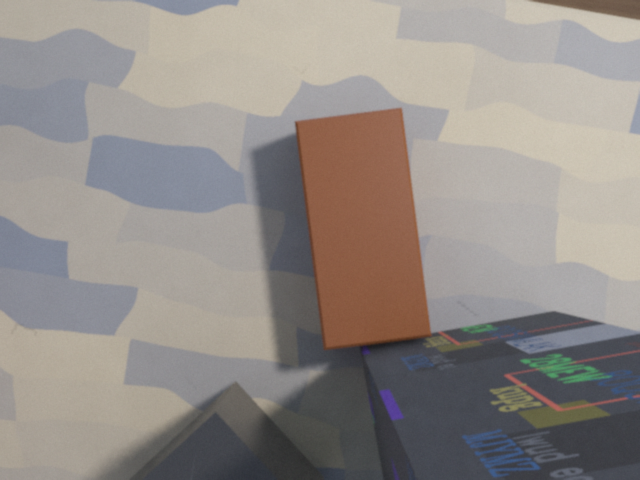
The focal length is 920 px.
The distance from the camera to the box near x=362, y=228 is 263 mm.
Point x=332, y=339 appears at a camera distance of 263 mm.
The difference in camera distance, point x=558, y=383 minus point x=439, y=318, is -123 mm.
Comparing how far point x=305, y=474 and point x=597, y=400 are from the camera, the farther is point x=305, y=474.
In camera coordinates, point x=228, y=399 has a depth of 256 mm.
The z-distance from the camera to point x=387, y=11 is 289 mm.
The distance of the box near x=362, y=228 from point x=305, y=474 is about 73 mm.
